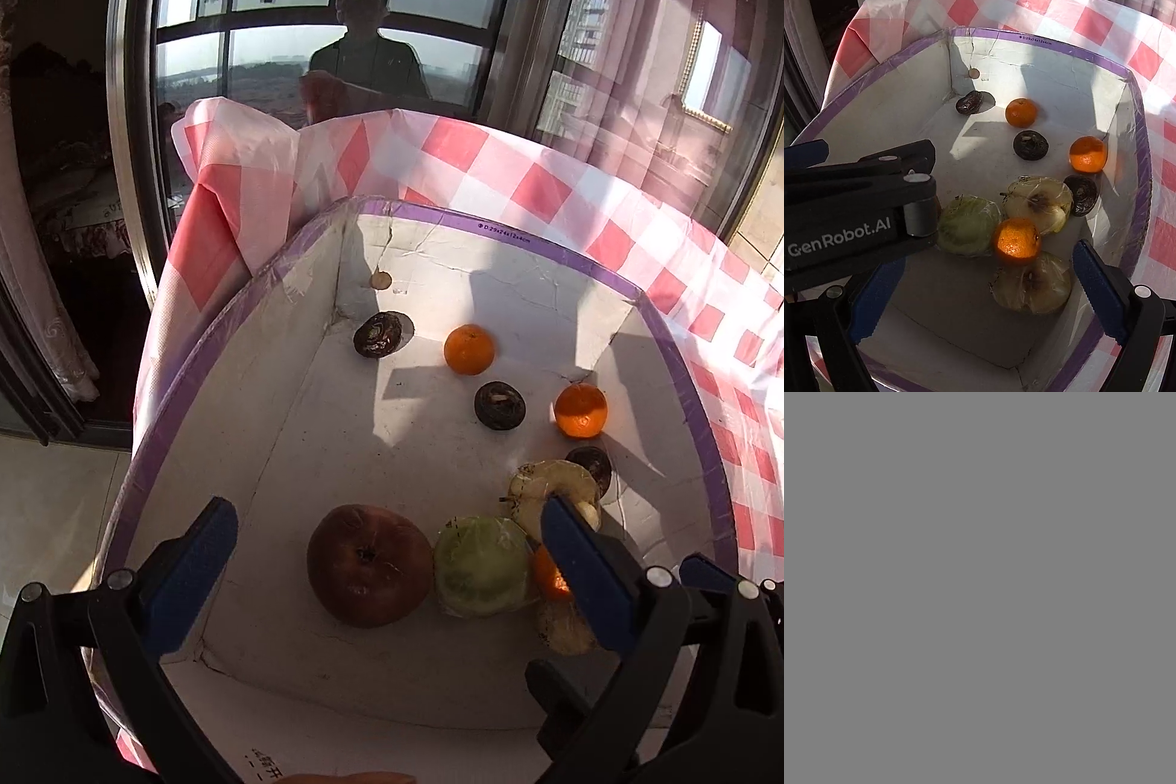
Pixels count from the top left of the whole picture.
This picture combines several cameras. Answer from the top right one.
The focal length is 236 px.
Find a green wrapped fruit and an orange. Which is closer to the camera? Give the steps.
Green wrapped fruit: at (968, 225), depth: about 19.6 cm
Orange: at (1017, 241), depth: about 16.8 cm
Compare the depths: 16.8 < 19.6
Closer: orange
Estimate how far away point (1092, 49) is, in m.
0.341
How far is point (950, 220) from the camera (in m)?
0.202
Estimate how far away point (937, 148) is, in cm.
29.3
